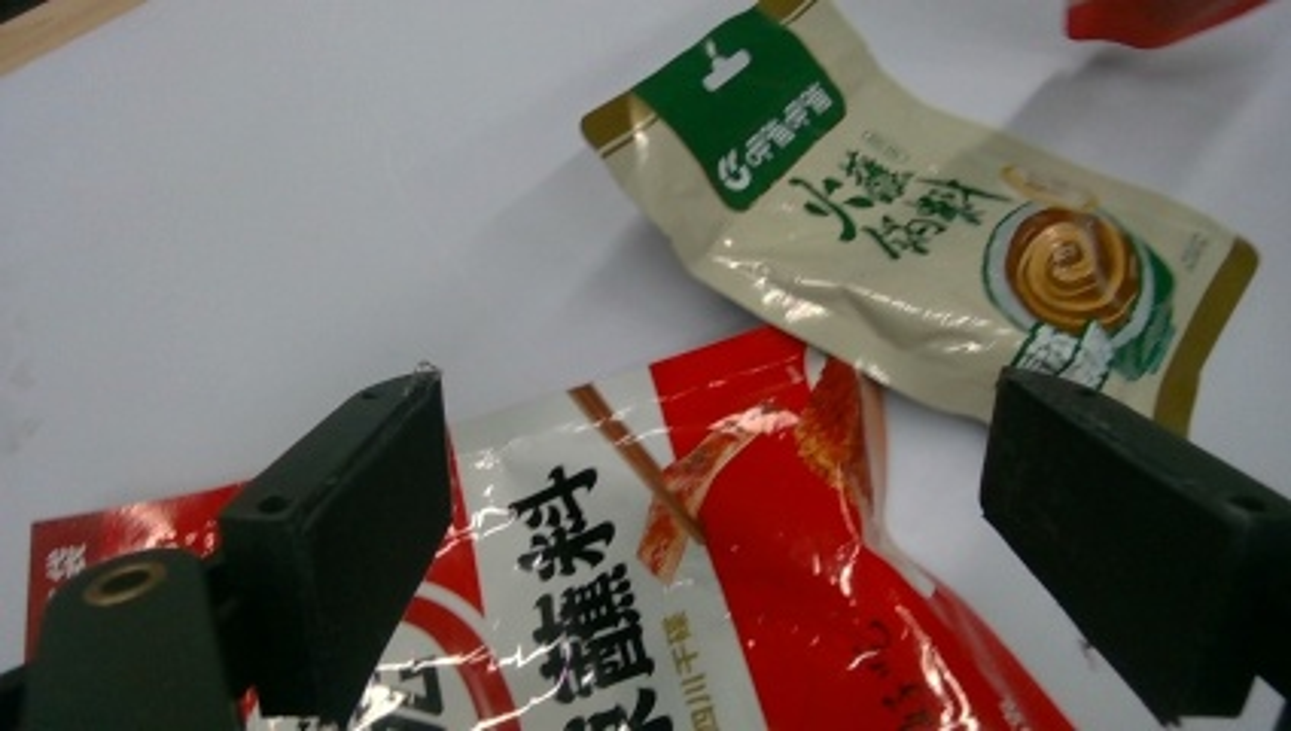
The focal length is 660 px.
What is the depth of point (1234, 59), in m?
0.24
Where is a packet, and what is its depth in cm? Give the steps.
Location: (951, 257)
Edge pixels: (650, 78), (1195, 387)
Apparent size = sqrt((1195 - 650)^2 + (387 - 78)^2) = 627 px
True size: about 17.4 cm
Depth = focal length * true size / apparent size = 660 * 17.4 / 627 = 18.3 cm
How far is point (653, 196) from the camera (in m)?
0.18
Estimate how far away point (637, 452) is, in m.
0.17
